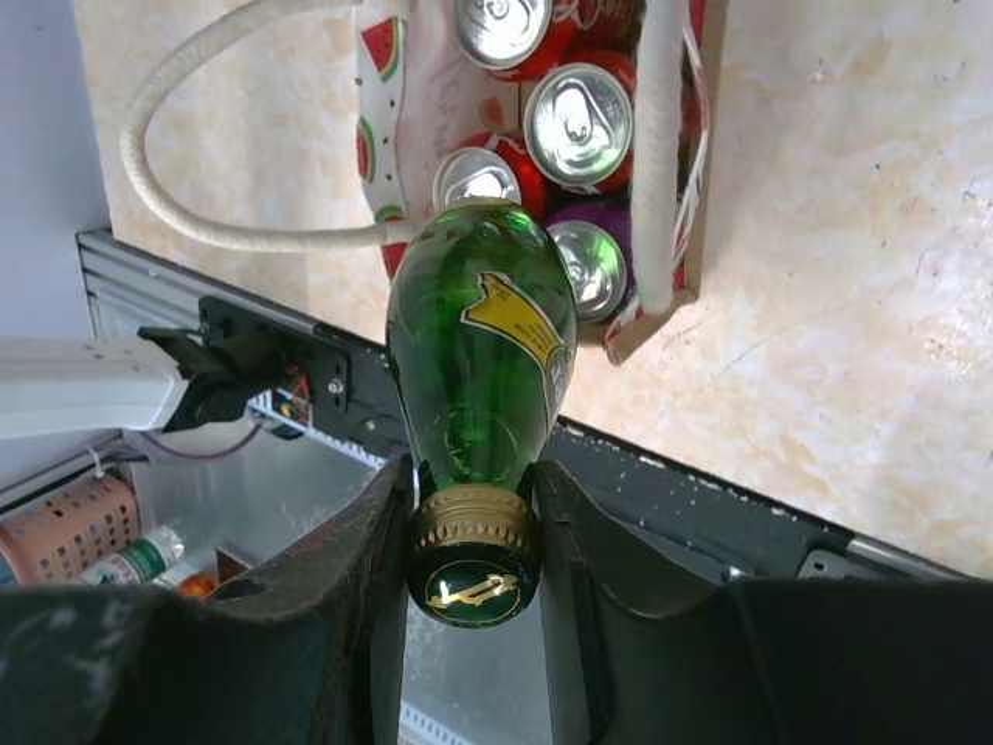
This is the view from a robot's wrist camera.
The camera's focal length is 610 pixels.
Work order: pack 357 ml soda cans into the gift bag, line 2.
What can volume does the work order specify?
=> 357 ml
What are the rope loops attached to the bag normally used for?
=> They are used for carrying the bag by hand.
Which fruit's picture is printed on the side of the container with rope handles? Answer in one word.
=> Watermelon
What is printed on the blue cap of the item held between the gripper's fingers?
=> The cap is dark green, with a gold design.
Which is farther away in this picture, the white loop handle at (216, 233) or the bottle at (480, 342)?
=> That would be the white loop handle.
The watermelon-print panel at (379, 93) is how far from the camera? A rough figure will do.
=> Depth: 12 in.
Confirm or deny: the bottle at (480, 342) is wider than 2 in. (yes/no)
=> no
